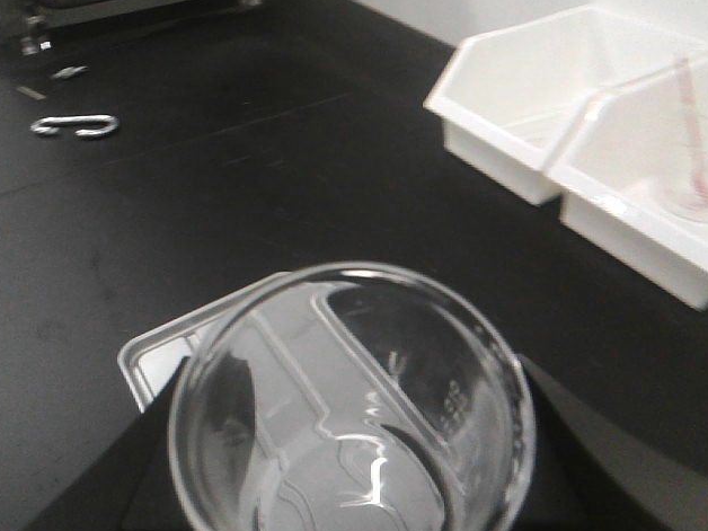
1. Answer this for the image: the surface at [457, 115] closer to the camera than the surface at [170, 290]?
No.
2. Answer this for the image: the surface at [400, 90] closer to the camera than the surface at [511, 312]?
No.
3. Answer this for the image: the surface at [15, 326] closer to the camera than the surface at [65, 65]?
Yes.
4. Along the viewing direction, how far away is the tray @ [144, 362]?
Roughly 400 millimetres.
5. How far back from the lens is the surface at [37, 283]?
Roughly 455 millimetres.
